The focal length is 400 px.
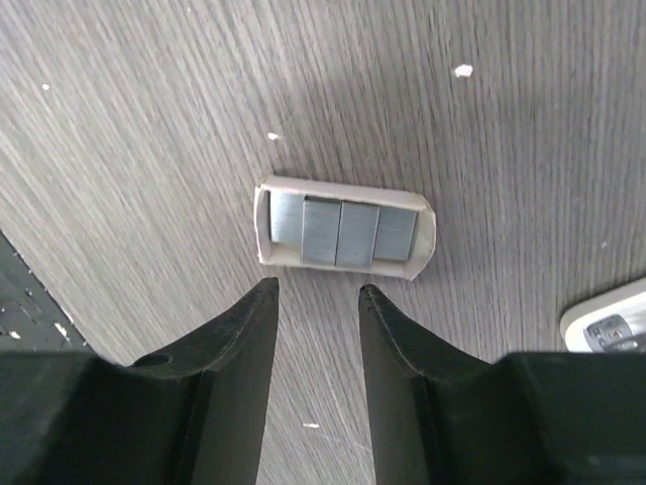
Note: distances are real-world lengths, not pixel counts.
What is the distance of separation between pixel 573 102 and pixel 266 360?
4.74 inches

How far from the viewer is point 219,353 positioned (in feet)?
0.26

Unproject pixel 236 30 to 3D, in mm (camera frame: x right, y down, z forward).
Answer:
(-26, -62, 116)

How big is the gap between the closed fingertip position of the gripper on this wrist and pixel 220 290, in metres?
0.05

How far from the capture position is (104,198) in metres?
0.15

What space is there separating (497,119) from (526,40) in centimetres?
2.2

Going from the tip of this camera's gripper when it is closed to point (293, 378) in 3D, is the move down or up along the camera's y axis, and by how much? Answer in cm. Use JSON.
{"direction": "down", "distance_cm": 5.0}

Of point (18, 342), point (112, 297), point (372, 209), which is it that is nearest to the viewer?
point (372, 209)

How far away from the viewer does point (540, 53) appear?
111 millimetres

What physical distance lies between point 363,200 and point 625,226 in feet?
0.30

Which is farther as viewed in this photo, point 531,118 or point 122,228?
point 122,228

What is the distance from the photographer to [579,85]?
11.4cm

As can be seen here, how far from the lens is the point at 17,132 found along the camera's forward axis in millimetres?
141

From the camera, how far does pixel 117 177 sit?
0.15 m

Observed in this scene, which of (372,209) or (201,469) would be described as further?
(372,209)

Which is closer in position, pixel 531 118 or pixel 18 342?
pixel 531 118

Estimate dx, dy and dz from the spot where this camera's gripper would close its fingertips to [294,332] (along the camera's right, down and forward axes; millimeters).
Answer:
(-11, 23, 30)

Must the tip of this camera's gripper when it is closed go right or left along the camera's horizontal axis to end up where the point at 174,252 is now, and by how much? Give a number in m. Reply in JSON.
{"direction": "left", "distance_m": 0.059}

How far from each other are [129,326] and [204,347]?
0.13 m

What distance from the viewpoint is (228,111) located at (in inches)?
5.09

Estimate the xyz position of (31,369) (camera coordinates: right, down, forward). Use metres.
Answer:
(-0.025, 0.011, 0.033)

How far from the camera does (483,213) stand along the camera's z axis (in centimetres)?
13.8

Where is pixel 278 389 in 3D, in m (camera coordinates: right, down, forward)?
(-0.024, 0.076, 0.202)

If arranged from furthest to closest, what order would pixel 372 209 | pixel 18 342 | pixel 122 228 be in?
pixel 18 342 → pixel 122 228 → pixel 372 209

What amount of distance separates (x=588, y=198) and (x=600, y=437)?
0.13 meters

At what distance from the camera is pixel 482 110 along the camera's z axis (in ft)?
0.40

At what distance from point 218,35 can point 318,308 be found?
108mm
